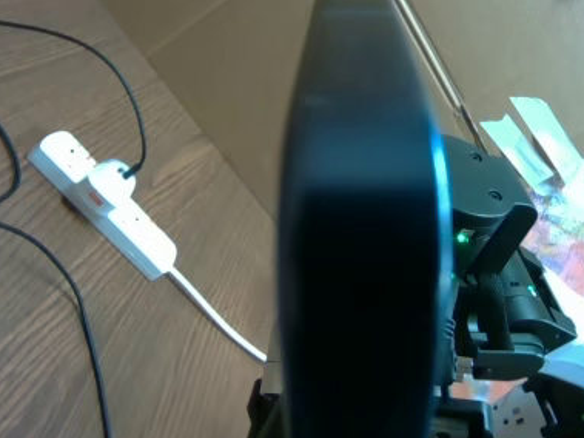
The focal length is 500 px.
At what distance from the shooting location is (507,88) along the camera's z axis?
0.88 metres

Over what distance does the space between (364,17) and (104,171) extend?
22.56 inches

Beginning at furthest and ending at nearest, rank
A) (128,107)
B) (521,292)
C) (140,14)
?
(140,14) > (128,107) > (521,292)

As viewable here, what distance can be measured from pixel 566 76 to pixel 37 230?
866 millimetres

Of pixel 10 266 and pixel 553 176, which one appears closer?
pixel 10 266

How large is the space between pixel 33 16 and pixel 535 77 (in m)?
0.81

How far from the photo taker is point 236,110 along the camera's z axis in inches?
38.36

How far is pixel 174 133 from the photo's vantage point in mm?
895

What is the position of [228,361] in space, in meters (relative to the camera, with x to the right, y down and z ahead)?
(-0.084, 0.196, 0.707)

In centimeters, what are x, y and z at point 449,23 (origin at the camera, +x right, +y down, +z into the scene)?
(27.6, -34.3, 84.7)

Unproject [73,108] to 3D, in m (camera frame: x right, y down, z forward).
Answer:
(-0.286, -0.146, 0.702)

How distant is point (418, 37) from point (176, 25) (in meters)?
0.43

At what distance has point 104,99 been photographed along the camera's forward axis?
77.3 cm

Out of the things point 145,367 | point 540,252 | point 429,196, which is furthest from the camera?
point 540,252

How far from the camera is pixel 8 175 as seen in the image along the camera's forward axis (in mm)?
562

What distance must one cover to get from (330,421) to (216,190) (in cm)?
87.8

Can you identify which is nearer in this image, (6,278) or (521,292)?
(521,292)

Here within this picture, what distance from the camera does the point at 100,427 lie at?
1.647 feet

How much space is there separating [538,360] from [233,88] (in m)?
0.80

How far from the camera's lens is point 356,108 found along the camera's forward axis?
2.11 inches

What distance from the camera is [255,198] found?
1.04 m

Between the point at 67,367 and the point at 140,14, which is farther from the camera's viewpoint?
the point at 140,14

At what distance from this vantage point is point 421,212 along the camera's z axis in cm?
4.5
